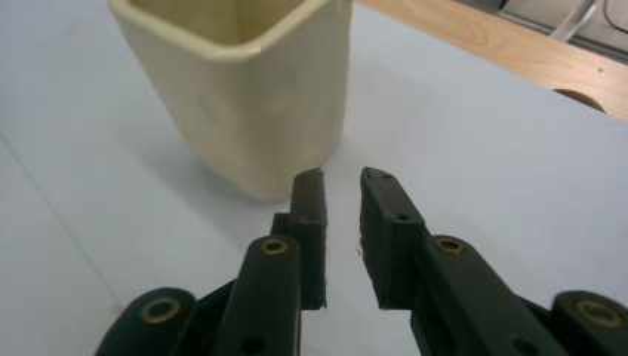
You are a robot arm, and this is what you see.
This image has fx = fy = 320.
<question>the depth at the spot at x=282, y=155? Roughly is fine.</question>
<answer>153 mm.</answer>
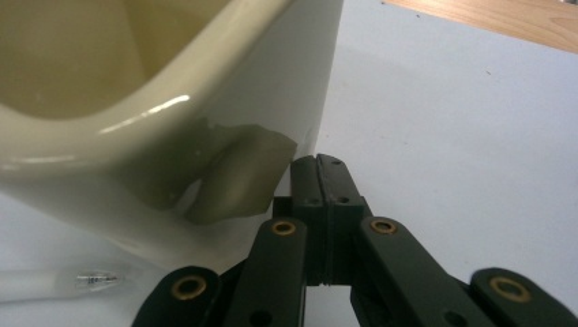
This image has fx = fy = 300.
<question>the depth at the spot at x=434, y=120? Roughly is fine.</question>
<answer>167 mm.</answer>
